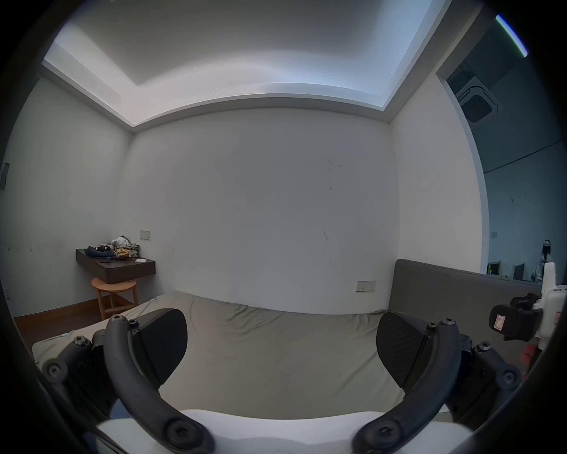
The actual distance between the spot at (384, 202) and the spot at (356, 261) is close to 0.6 m.
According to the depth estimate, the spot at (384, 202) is 1.3 m from the camera.
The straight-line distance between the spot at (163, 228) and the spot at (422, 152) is 2.4 m.
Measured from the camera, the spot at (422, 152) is 0.9 m away.
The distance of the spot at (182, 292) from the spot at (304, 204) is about 1.4 m.
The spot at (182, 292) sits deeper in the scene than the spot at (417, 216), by 0.3 m.
